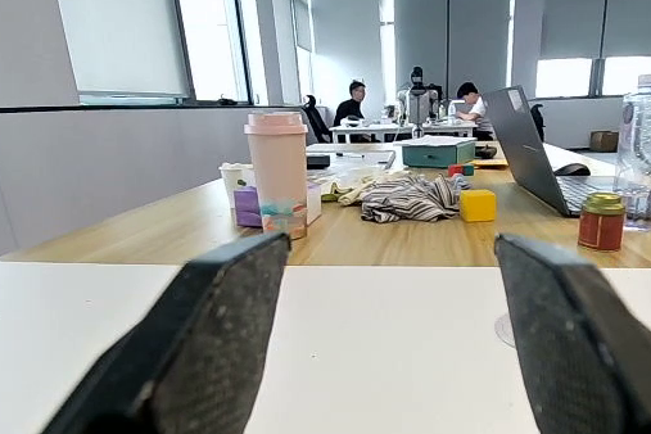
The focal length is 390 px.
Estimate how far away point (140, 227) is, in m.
0.614
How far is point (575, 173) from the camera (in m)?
0.868
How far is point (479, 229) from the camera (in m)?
0.580
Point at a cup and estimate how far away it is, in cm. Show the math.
Location: (279, 172)
Endpoints: (254, 176), (306, 174)
Span in pixels = √((306 − 254)² + (176 − 174)²) = 52 px
Physical span ≈ 6.9 cm
Depth = focal length × physical span ÷ span in pixels = 390 × 6.9 ÷ 52 = 51.8 cm
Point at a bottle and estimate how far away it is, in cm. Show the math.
Location: (641, 149)
Endpoints: (631, 229), (650, 75)
Span in pixels = √((650 − 631)² + (229 − 75)²) = 155 px
Physical span ≈ 21.0 cm
Depth = focal length × physical span ÷ span in pixels = 390 × 21.0 ÷ 155 = 52.8 cm
